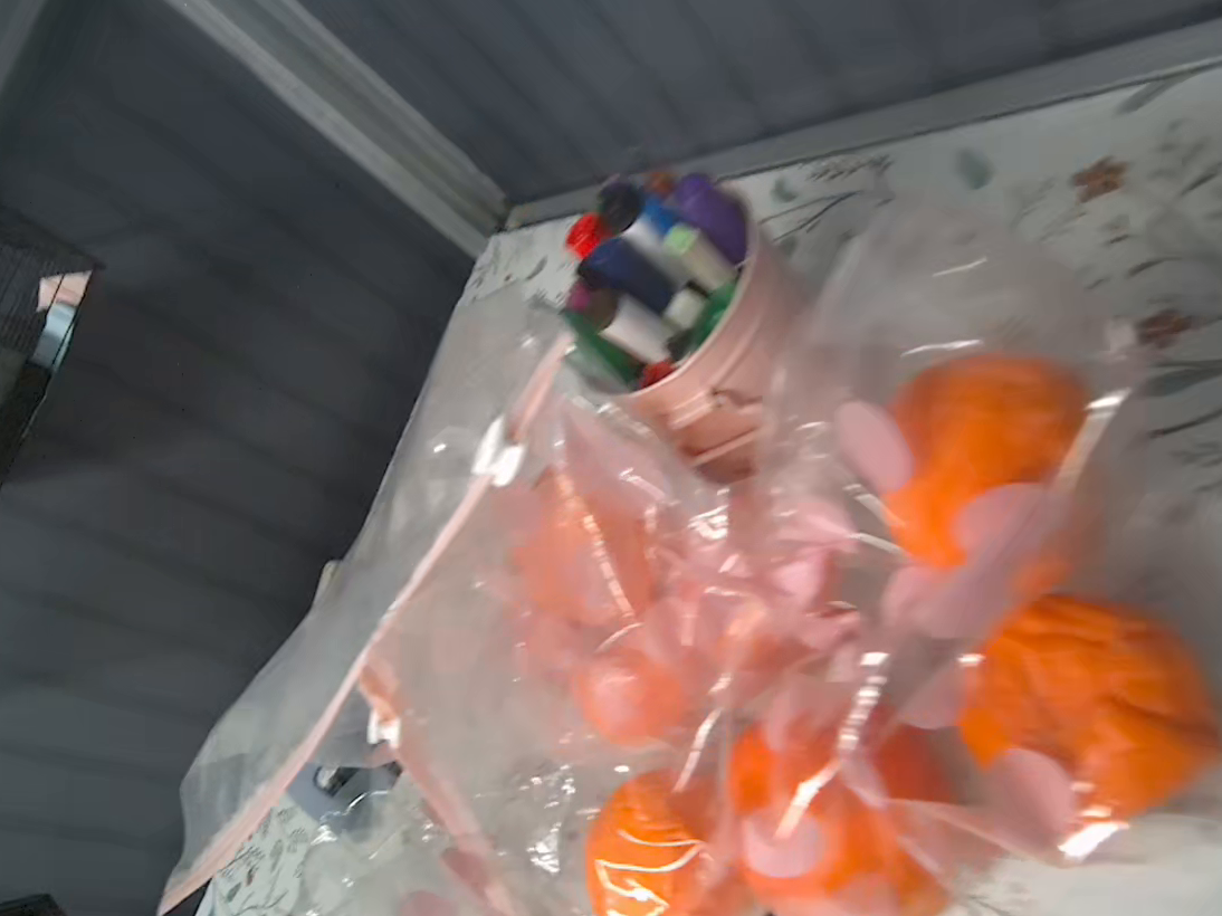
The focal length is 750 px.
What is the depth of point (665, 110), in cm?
52.4
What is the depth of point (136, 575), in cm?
62.3
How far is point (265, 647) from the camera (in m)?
0.70
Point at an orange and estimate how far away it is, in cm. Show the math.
Location: (1084, 688)
Edge pixels: (1064, 767), (1149, 618)
Span in pixels = √((1149 − 1064)² + (767 − 618)²) = 172 px
Physical span ≈ 4.8 cm
Depth = focal length × physical span ÷ span in pixels = 750 × 4.8 ÷ 172 = 20.9 cm
